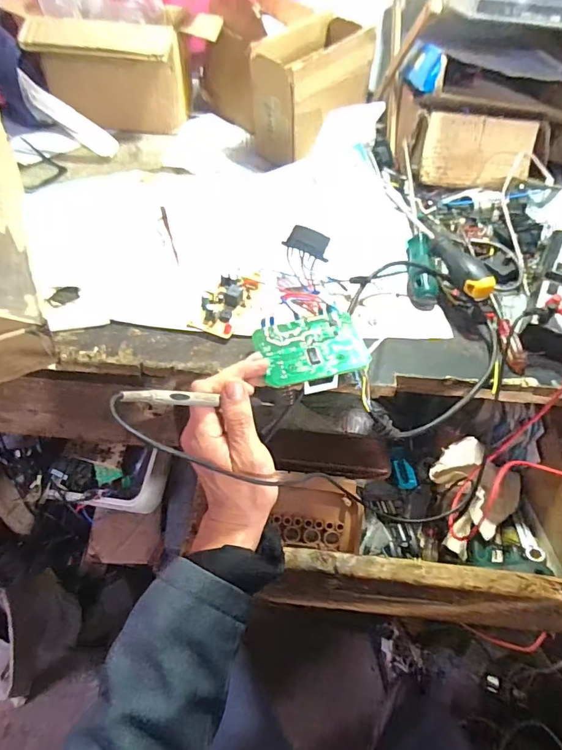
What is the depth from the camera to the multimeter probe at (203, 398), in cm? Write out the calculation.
Opposite edges: (116, 399), (268, 402)
True span parallel to the image plane ≈ 11.6 cm
Span in pixels = sqrt((268 - 116)^2 + (402 - 399)^2) = 152 px
Focal length ≈ 440 px
Depth = focal length * true span / span in pixels = 440 * 11.6 / 152 = 33.6 cm
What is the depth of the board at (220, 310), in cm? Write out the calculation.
Opposite edges: (239, 274), (213, 336)
True span parallel to the image plane ≈ 7.2 cm
Span in pixels = sqrt((239 - 213)^2 + (336 - 274)^2) = 67 px
Depth = focal length * true span / span in pixels = 440 * 7.2 / 67 = 47.3 cm
